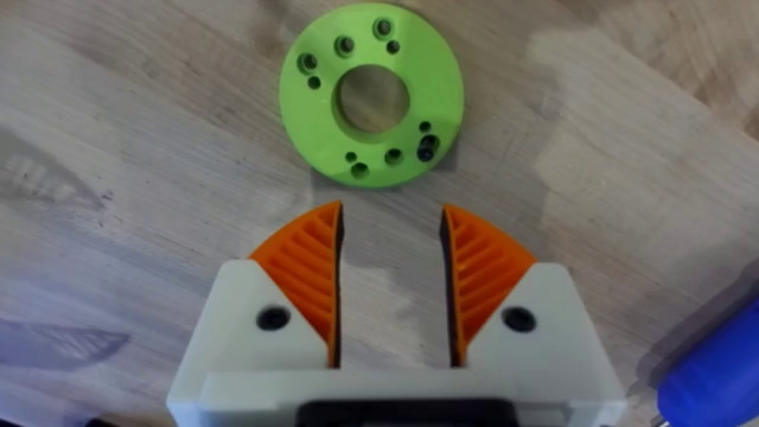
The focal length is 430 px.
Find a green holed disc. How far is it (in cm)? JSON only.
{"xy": [370, 33], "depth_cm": 19.9}
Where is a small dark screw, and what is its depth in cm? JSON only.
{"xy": [273, 320], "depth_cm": 14.2}
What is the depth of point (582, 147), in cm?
24.1
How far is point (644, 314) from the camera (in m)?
0.288
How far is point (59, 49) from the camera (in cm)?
22.3
